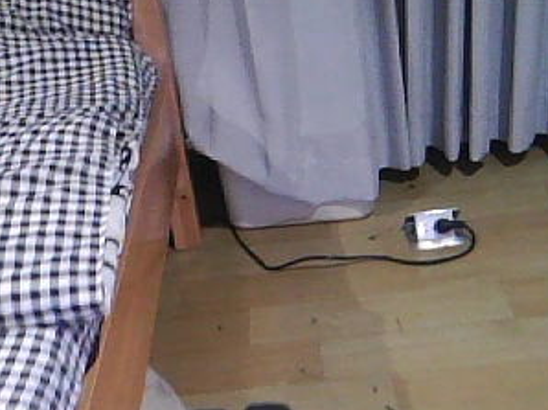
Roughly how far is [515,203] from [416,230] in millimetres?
250

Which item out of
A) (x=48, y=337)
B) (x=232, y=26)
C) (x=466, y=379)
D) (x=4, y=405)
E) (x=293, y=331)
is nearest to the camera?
(x=4, y=405)

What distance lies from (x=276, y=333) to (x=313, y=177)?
1.346ft

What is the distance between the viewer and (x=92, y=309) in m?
0.953

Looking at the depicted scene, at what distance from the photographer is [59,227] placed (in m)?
1.011

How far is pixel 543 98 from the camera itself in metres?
2.152

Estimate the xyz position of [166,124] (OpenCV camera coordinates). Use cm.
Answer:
(-20.6, -15.5, 175.0)

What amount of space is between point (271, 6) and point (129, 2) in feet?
0.927

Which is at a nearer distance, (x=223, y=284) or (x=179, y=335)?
(x=179, y=335)

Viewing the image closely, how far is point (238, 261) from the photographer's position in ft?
6.405

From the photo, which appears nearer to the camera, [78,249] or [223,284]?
[78,249]

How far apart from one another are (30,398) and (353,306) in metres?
0.985

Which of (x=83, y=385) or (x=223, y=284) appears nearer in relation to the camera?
(x=83, y=385)

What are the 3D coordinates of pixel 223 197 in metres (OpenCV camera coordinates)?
(-0.113, -0.016, 2.047)

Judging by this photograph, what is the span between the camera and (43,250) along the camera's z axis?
3.202 ft

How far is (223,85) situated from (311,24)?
21.6 cm

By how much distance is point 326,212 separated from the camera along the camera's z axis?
6.707 ft

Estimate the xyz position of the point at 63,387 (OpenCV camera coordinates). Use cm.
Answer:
(-21.4, 18.6, 91.7)

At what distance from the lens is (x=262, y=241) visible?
2015 mm

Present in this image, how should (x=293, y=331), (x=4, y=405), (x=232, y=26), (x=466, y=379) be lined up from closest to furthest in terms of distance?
(x=4, y=405) < (x=466, y=379) < (x=293, y=331) < (x=232, y=26)

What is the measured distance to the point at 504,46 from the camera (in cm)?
207.2

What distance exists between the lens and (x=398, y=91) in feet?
6.781

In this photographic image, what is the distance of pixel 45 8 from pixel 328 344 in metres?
0.821
